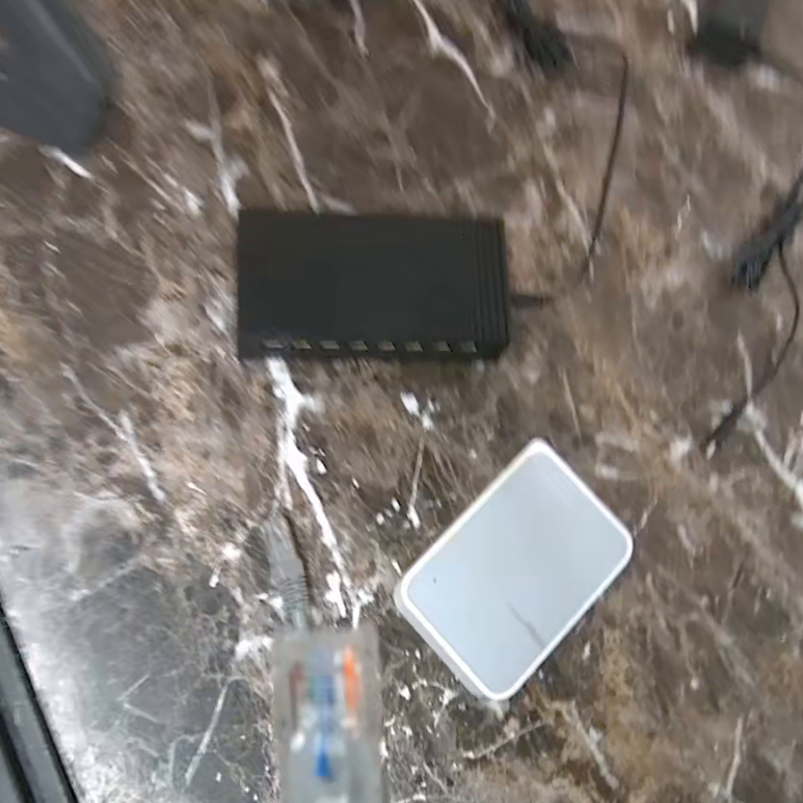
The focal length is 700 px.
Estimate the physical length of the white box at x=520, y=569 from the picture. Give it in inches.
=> Approximately 4.2 in
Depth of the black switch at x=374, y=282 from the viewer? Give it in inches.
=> Approximately 13.8 in
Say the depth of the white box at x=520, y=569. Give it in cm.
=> Approximately 32.9 cm
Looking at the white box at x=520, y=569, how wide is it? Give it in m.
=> Approximately 0.071 m
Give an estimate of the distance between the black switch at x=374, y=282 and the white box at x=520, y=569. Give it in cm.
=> Approximately 15.1 cm
